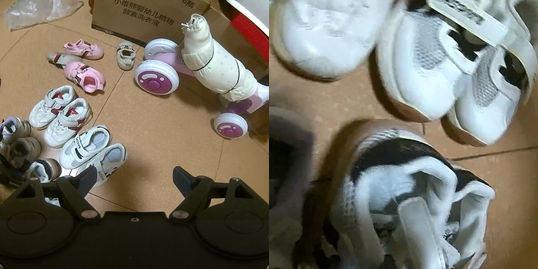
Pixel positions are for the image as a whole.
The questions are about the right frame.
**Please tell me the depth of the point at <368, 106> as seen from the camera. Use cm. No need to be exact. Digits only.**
21

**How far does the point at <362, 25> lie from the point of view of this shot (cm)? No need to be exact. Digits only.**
17

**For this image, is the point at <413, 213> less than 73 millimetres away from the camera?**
No.

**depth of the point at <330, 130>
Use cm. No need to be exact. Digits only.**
20

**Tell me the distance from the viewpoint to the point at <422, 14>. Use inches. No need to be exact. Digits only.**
8

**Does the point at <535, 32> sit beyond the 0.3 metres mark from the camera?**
No.

